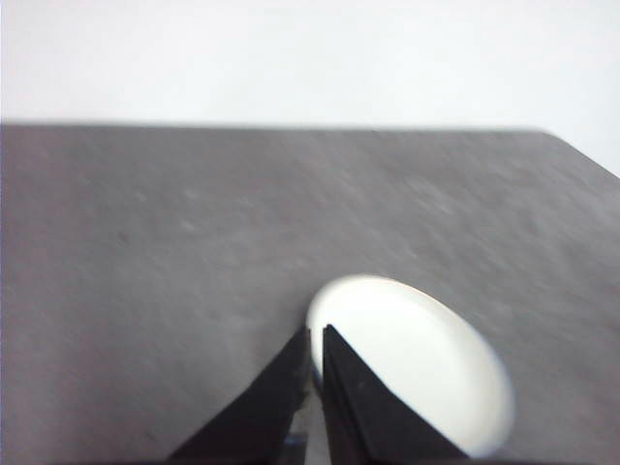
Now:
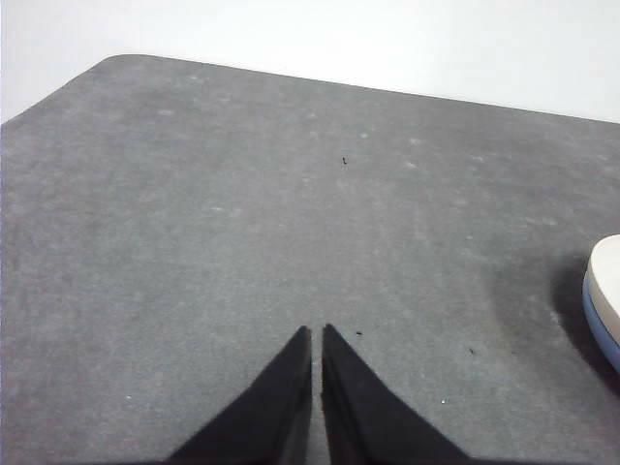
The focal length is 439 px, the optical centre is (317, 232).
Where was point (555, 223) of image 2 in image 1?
[304, 260]
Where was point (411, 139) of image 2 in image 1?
[186, 192]
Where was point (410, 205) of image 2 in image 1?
[187, 276]
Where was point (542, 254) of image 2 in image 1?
[292, 297]
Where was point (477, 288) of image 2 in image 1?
[241, 349]
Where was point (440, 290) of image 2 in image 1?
[213, 362]
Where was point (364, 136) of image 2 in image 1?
[142, 198]
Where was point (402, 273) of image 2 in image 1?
[182, 356]
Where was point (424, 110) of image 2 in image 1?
[199, 150]
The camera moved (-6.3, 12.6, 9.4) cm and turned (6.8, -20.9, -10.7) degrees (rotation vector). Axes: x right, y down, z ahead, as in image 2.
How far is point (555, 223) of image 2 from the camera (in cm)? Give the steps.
Match in image 1: (304, 260)
Lens distortion: small
Corrected for the turn = (304, 260) rotated by (-6.8, 20.9, 10.7) degrees = (459, 329)
Shift in y = 329 - 223 = 106 px
Pixels from centre = 329 - 232 = 97 px
Depth = (focal length × move down - pixels from centre × move ahead) / shift = (439 × 12.6 - 97 × 9.4) / 106 = (5531.4 - 911.8) / 106 = 4619.6 / 106 = 43.6 cm
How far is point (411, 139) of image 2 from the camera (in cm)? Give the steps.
Match in image 1: (186, 192)
Lens distortion: small
Corrected for the turn = (186, 192) rotated by (-6.8, 20.9, 10.7) degrees = (354, 237)
Shift in y = 237 - 139 = 98 px
Pixels from centre = 237 - 232 = 5 px
Depth = (focal length × move down - pixels from centre × move ahead) / shift = (439 × 12.6 - 5 × 9.4) / 98 = (5531.4 - 47) / 98 = 5484.4 / 98 = 56.0 cm
